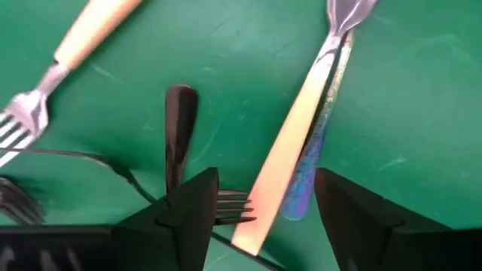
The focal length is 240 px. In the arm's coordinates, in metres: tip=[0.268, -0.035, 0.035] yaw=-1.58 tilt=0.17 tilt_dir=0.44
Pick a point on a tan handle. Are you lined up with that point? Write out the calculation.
Tan handle: at (272, 183)
Spot straight below the gripper: (263, 152)
Error right in the picture ≈ 0.005 m
Error up in the picture ≈ -0.016 m
Picture right, in the arm's axes = (cos(yaw), sin(yaw)) = (cos(-1.58), sin(-1.58)) = (-0.009, -1.000)
Picture up, in the arm's axes = (-sin(yaw), cos(yaw)) = (1.000, -0.009)
Move = error right × picture right + error up × picture up = 0.005 × (-0.009, -1.000) + (-0.016) × (1.000, -0.009) = (-0.016, -0.005) m
New position = tip + move = (0.268, -0.035) + (-0.016, -0.005) = (0.252, -0.040) m
Distance to move = √((-0.016)² + (-0.005)²) = 0.017 m
Lined up (within 0.02 m)? 0.017 < 0.02, so yes
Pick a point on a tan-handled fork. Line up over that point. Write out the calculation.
Tan-handled fork: at (24, 117)
Spot straight below the gripper: (263, 152)
Error right in the picture ≈ -0.151 m
Error up in the picture ≈ 0.021 m
Picture right, in the arm's axes = (cos(yaw), sin(yaw)) = (cos(-1.58), sin(-1.58)) = (-0.009, -1.000)
Picture up, in the arm's axes = (-sin(yaw), cos(yaw)) = (1.000, -0.009)
Move = error right × picture right + error up × picture up = -0.151 × (-0.009, -1.000) + 0.021 × (1.000, -0.009) = (0.022, 0.151) m
New position = tip + move = (0.268, -0.035) + (0.022, 0.151) = (0.290, 0.116) m
Distance to move = √(0.022² + 0.151²) = 0.153 m
Lined up before the move (within 0.02 m)? 0.153 ≥ 0.02, so no
